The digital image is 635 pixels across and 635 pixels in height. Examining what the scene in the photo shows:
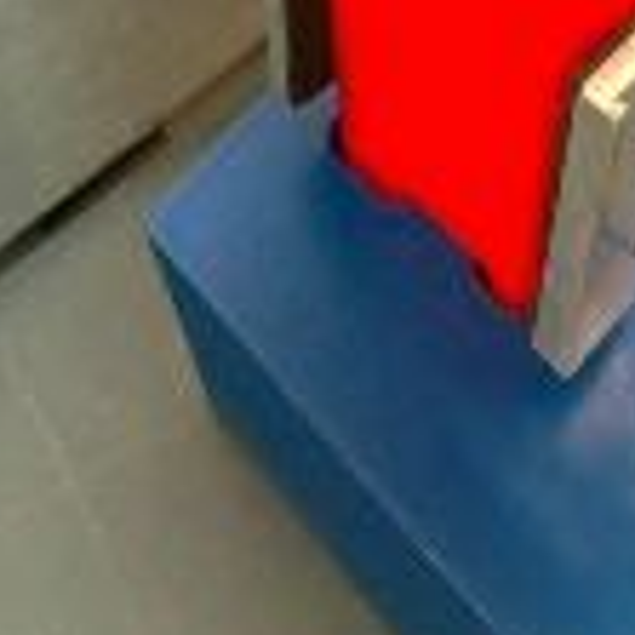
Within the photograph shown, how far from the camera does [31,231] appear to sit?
0.792 ft

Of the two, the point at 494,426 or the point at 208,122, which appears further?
the point at 208,122

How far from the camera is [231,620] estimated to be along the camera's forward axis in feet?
0.600

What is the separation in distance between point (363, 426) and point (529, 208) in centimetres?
3.6

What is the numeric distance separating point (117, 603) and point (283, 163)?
0.078m

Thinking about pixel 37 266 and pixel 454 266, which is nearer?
pixel 454 266

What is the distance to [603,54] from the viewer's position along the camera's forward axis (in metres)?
0.109

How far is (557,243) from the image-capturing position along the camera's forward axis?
12.0cm

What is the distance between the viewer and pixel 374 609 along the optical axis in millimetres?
179

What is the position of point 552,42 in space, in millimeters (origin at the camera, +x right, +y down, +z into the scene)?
(30, -26, 111)

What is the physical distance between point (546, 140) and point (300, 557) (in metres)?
0.093

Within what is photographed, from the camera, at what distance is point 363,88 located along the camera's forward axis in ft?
0.491

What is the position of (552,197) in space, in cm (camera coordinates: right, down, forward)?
(3.4, -1.3, 12.7)

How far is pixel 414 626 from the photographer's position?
0.158 m

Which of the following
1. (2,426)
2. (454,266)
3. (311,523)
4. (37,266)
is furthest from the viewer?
(37,266)

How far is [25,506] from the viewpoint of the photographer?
204mm

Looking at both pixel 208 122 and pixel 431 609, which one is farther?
pixel 208 122

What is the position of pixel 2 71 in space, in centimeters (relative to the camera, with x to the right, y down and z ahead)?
(-7.8, -4.6, 23.0)

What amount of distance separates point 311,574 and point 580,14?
0.108 m

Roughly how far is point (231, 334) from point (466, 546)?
51 millimetres

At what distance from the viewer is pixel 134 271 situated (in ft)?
0.754

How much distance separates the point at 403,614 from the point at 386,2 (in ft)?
0.262

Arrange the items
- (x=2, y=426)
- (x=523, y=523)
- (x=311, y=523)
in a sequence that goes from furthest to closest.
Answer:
(x=2, y=426)
(x=311, y=523)
(x=523, y=523)
